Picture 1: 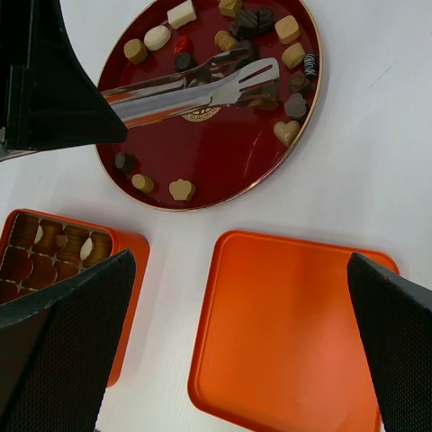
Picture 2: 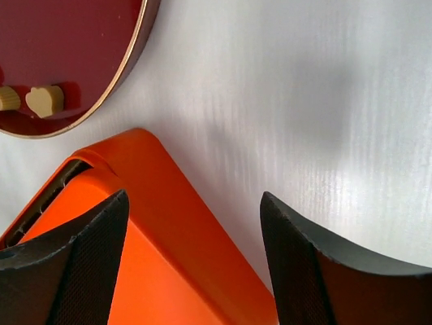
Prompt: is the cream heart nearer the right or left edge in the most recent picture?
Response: Left.

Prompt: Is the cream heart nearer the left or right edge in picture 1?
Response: Right.

